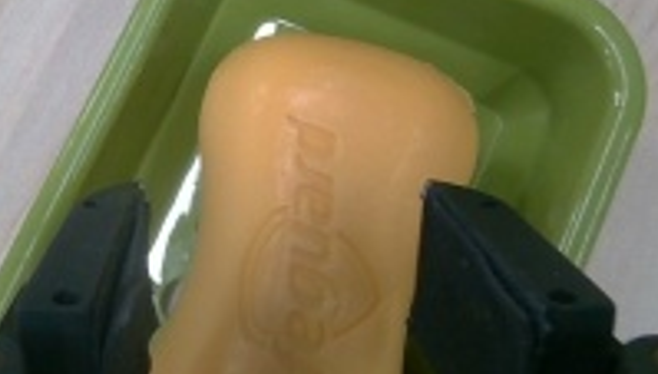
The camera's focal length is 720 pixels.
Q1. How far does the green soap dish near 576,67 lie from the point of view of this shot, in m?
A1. 0.145 meters

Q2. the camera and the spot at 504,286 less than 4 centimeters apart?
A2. no

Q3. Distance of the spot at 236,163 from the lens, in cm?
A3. 9.8 centimeters

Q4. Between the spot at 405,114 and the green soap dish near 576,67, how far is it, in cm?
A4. 5.8 centimeters

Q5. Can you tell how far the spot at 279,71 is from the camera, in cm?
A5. 9.9 centimeters

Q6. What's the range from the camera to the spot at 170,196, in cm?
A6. 14.9 centimeters

